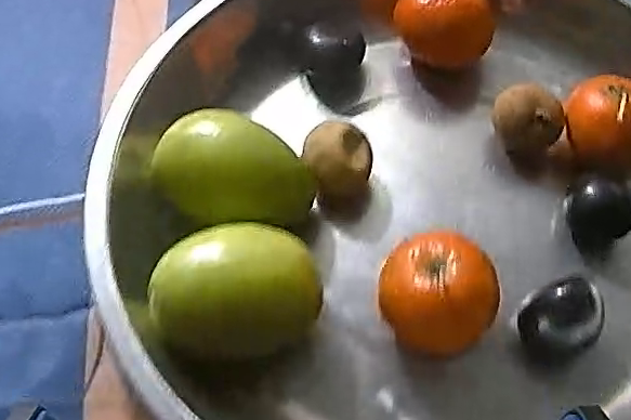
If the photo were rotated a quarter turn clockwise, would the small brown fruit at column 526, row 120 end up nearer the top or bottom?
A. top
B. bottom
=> B.
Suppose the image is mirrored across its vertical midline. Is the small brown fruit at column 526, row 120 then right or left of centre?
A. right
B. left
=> B.
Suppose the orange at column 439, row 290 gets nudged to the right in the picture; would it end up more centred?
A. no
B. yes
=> A.
